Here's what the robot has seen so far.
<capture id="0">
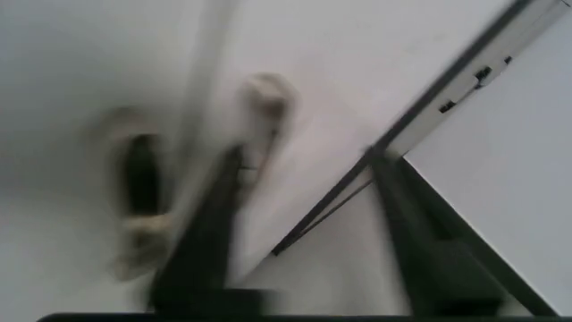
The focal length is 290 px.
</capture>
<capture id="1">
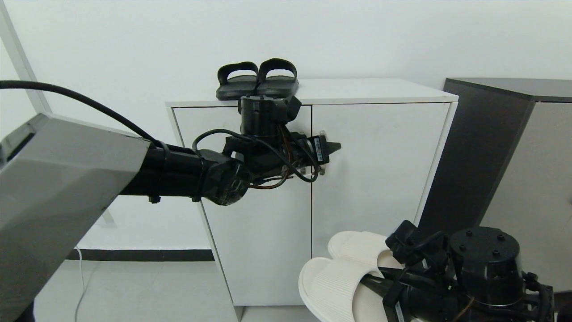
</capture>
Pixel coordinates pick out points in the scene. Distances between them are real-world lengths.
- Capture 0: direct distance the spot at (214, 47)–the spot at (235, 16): 1.6 centimeters
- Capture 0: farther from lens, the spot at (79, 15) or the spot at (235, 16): the spot at (235, 16)
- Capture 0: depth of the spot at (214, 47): 12.8 centimeters
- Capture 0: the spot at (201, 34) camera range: 11.8 centimeters
